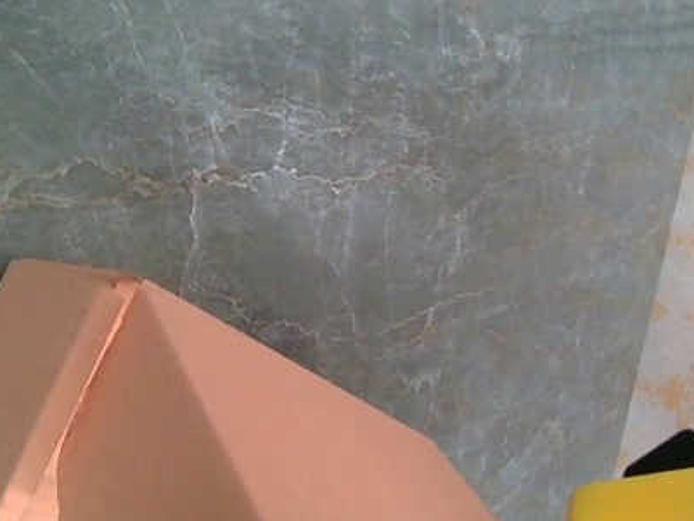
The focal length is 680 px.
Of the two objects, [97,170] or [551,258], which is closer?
[97,170]

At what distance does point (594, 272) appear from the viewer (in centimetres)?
45.6

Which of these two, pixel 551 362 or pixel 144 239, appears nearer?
pixel 144 239

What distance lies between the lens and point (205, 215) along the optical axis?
19.7cm

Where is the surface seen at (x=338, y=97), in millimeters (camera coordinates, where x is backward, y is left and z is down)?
(-235, 3, -54)

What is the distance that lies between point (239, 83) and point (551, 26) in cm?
21.2

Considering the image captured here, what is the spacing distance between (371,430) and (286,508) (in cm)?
8.9

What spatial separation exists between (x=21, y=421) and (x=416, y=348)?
194mm

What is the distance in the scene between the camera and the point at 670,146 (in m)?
0.55

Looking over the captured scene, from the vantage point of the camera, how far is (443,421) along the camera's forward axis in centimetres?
32.5

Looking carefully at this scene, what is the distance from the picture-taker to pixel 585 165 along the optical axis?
41.5cm

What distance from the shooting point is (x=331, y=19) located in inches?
8.93

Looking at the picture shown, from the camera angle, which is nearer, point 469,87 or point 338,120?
point 338,120

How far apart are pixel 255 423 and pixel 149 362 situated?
0.02 meters

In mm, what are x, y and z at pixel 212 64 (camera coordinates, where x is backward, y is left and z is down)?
(-192, 37, -53)

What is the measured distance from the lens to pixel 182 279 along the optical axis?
194mm

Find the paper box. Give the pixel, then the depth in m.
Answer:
(267,475), 0.108 m

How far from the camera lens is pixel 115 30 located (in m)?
0.17
